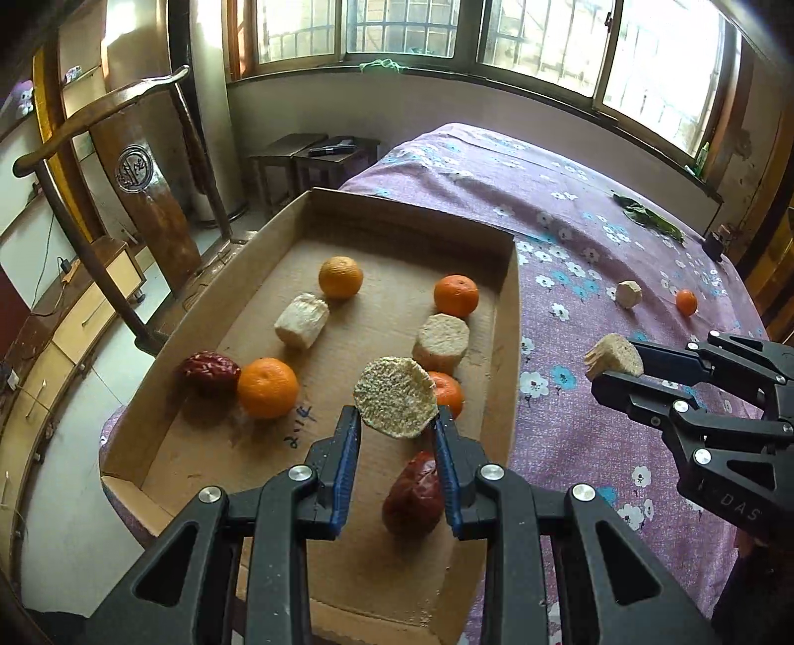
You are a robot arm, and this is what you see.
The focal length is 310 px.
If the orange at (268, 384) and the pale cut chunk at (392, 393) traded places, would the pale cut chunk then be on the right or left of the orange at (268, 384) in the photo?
Left

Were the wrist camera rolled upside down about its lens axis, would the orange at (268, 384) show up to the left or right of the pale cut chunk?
Right

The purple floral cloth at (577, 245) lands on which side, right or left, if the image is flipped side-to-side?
Left

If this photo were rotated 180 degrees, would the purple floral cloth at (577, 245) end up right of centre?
No

